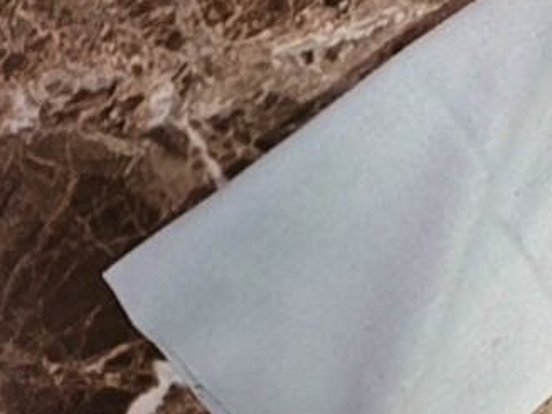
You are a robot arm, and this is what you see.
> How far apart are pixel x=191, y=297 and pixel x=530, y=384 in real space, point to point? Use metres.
That's roughly 0.067 metres.
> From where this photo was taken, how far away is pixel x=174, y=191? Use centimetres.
Roughly 9.6 centimetres from the viewpoint.
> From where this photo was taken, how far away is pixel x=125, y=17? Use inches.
Looks like 3.7 inches.
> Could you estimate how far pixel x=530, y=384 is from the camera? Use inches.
4.0 inches, roughly.
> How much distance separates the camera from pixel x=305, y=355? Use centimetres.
It's 9.9 centimetres away.
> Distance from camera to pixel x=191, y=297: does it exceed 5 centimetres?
Yes.
